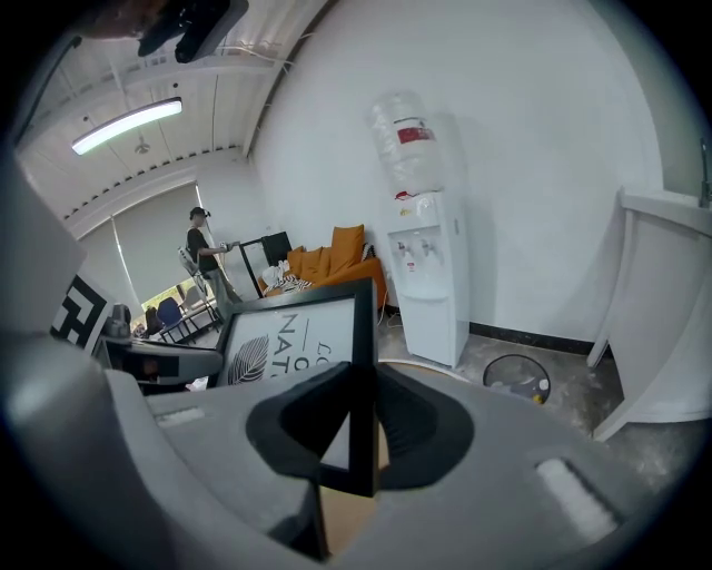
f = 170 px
Ranking point x=302, y=249 and point x=250, y=210 by depth, the farther comes out as point x=250, y=210.
Ranking point x=285, y=265 and point x=309, y=219 by depth, the farther comes out as point x=285, y=265.
Ranking point x=318, y=245 and point x=220, y=164 by depth, the farther comes out as point x=220, y=164.
Measured in 3D, the distance from point x=309, y=219 to point x=363, y=147 is 1.07m.
From the viewpoint of this photo, point x=363, y=147 is 0.97m away.
